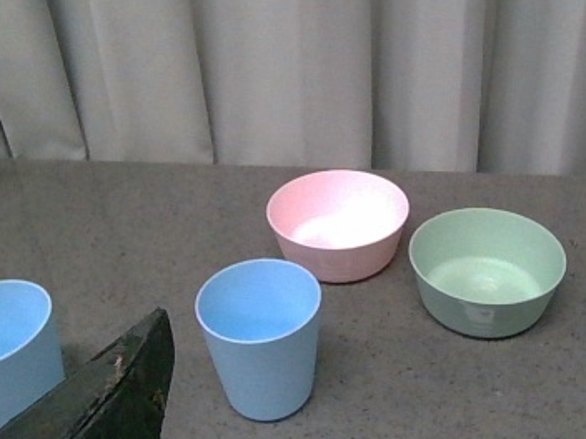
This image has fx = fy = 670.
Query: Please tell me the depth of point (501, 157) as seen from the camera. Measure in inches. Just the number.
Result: 27.7
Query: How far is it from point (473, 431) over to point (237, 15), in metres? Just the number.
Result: 0.429
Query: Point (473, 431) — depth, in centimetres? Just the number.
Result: 41.3
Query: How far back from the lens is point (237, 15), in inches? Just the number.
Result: 25.0
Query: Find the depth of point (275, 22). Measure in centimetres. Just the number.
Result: 62.3
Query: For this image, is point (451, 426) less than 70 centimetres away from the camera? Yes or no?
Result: Yes
